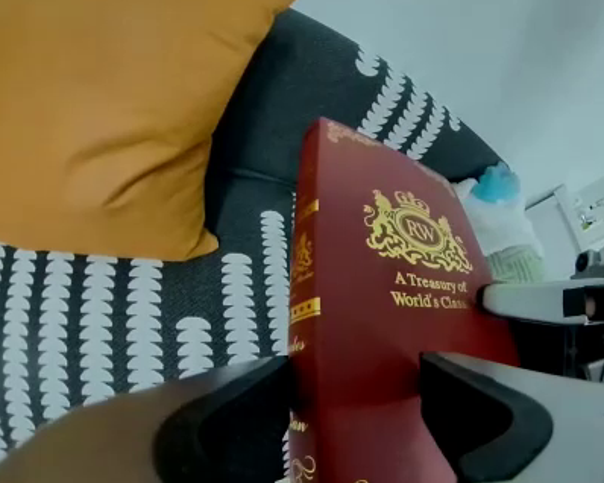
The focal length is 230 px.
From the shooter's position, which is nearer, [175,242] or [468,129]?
[175,242]

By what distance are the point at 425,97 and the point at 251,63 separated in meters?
0.304

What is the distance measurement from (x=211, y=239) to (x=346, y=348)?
0.317 m

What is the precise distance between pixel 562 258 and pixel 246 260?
1.308m

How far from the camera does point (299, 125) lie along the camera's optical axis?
0.371 m

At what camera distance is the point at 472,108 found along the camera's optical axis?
389 mm

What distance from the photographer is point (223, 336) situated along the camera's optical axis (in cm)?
32.0

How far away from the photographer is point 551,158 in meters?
0.495

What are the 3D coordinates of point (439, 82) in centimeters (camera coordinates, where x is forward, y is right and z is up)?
(34.8, 25.6, 32.2)

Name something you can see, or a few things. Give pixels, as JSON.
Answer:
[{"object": "book", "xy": [387, 330]}]

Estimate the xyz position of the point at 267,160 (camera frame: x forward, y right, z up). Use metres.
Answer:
(0.419, -0.066, 0.149)

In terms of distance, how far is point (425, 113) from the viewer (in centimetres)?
36.5

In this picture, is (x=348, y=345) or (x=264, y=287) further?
(x=264, y=287)

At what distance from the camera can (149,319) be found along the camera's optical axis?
284mm

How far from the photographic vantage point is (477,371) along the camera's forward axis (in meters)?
0.053

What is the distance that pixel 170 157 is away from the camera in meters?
0.234

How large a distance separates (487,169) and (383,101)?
0.370m
